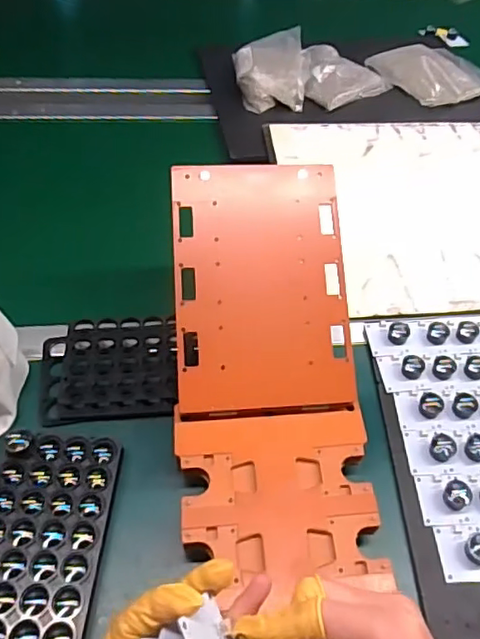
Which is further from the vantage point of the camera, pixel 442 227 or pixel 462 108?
pixel 462 108

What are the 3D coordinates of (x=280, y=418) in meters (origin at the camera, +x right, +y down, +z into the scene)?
(0.037, 0.090, 0.512)

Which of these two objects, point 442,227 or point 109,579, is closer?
point 109,579

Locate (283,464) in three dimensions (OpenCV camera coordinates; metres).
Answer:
(0.038, 0.124, 0.488)

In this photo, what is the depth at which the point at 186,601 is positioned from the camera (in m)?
0.280

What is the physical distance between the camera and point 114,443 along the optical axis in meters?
0.506

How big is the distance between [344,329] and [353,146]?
39.3 centimetres

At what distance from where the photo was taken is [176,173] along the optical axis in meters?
0.529

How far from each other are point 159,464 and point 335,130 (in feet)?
1.835

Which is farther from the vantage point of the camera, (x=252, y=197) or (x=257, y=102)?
(x=257, y=102)

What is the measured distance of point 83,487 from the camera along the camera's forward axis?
0.483 m

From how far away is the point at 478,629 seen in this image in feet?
1.456

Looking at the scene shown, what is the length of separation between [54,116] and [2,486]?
24.19 inches

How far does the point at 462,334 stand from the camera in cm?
59.9

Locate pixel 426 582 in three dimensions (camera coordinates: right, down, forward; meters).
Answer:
(0.151, 0.213, 0.460)

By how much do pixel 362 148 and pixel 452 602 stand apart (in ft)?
1.934

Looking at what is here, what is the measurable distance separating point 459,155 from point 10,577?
75.1 cm

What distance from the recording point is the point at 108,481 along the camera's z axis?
0.488 m

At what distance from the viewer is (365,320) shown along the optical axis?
0.620 meters

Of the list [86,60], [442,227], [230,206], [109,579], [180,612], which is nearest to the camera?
[180,612]

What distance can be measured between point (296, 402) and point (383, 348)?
140 mm

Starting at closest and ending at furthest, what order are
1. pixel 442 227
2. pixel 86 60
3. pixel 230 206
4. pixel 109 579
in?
pixel 109 579 → pixel 230 206 → pixel 442 227 → pixel 86 60

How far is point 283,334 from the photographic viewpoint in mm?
514
